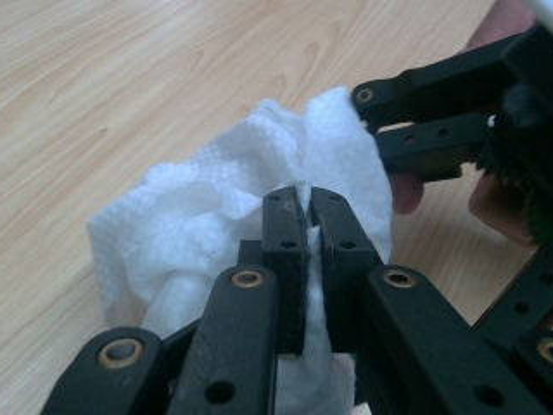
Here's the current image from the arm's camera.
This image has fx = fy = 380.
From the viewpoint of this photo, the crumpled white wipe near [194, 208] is 124 mm away.
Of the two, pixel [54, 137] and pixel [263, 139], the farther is pixel [54, 137].
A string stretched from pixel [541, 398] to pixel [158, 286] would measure 91 mm.
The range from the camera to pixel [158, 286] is 109 mm.
